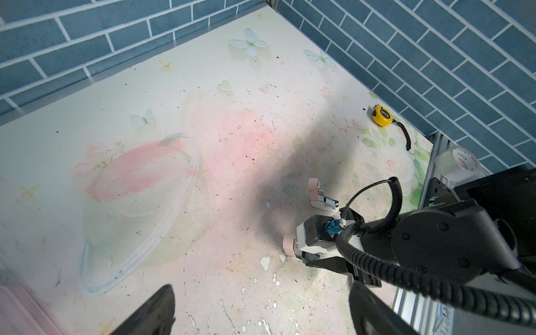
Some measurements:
(1) Tell the distance of the fingers tips to the stapler at <315, 188>. (Unit: cm) Return JSON.
Solution: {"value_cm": 27.3}
